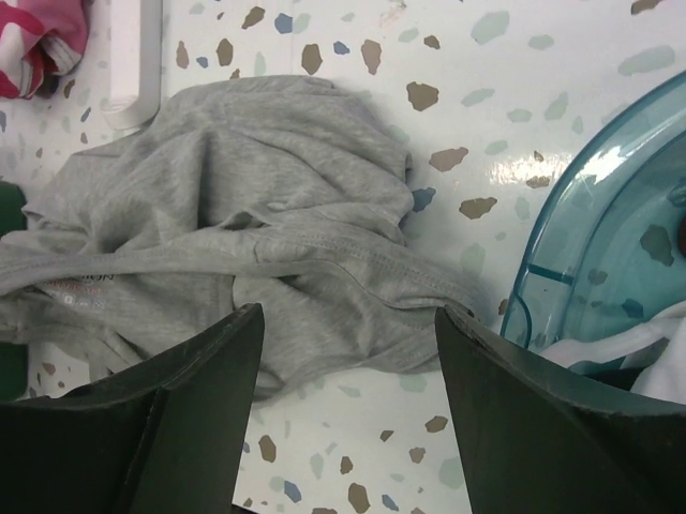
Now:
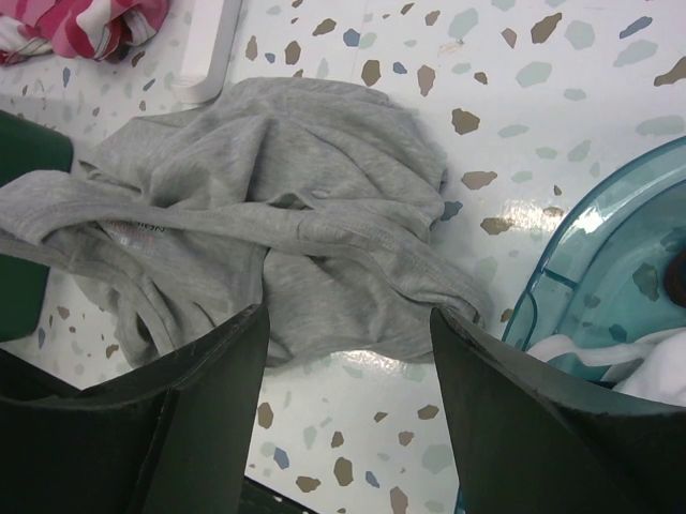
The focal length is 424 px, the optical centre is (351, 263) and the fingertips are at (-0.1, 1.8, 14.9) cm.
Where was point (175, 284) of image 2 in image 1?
[136, 334]
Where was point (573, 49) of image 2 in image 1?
out of view
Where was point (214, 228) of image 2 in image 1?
[167, 265]
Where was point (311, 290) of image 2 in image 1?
[288, 311]
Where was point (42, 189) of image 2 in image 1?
out of view
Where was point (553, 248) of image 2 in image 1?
[542, 229]
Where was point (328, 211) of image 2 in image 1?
[284, 226]
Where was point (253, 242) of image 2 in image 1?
[213, 273]
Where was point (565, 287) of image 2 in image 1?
[560, 283]
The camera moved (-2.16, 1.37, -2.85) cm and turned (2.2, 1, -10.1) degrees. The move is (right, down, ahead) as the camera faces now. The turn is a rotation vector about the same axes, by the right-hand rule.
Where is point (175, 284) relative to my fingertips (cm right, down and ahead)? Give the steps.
Match in image 1: (136, 334)
Lens distortion: small
Corrected for the turn = (136, 334) rotated by (-2.2, -1, 10.1) degrees = (115, 311)
Shift in x = 115 − 175 = -60 px
Pixels from centre = 115 − 351 = -236 px
Depth = (focal length × move right − pixels from centre × move ahead) / shift = (424 × (-2.16) − (-236) × (-2.85)) / (-60) = (-915.84 − 672.6) / (-60) = -1588.44 / (-60) = 26.5 cm
Right of the camera = (x − centre x) × depth / focal length = (175 − 351) × 26.5 / 424 = -11.0 cm
Down from the camera = (y − centre y) × depth / focal length = (284 − 263) × 26.5 / 424 = 1.3 cm
Offset = (right, down, depth) − fingertips = (-11.0, 1.3, 26.5) − (-0.1, 1.8, 14.9) = (-10.9, -0.5, 11.6) cm
Between the fingers? no
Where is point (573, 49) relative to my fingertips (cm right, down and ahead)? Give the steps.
Match in image 1: out of view, so can't triangulate
Estimated depth ≈ 24.1 cm
Right of the camera ≈ 12.9 cm
Down from the camera ≈ -12.4 cm
Offset = (right, down, depth) − fingertips = (12.9, -12.4, 24.1) − (-0.1, 1.8, 14.9) = (13.0, -14.2, 9.2) cm
Between the fingers? no
